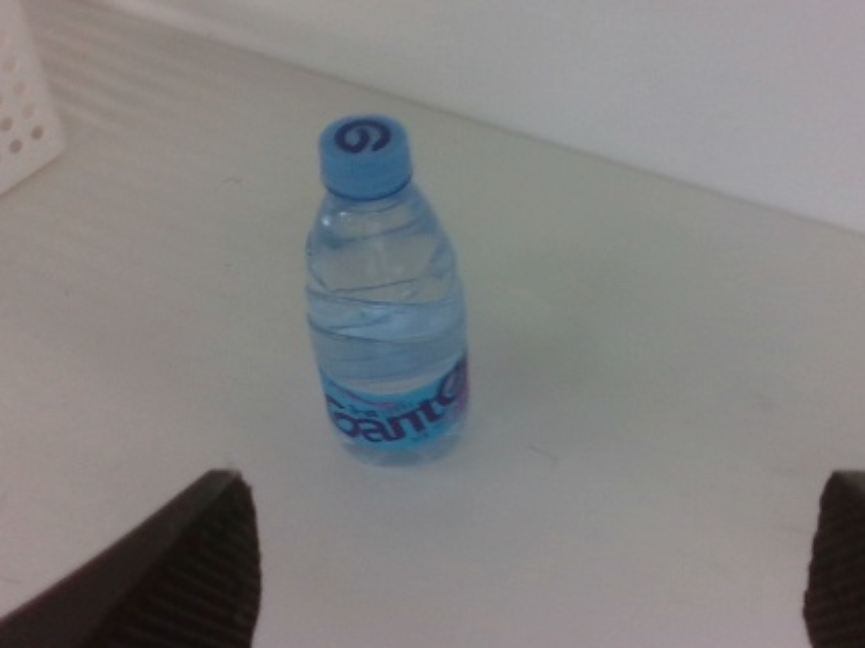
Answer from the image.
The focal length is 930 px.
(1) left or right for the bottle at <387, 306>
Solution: The bottle at <387, 306>? left.
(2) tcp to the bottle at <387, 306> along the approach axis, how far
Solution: About 226 mm.
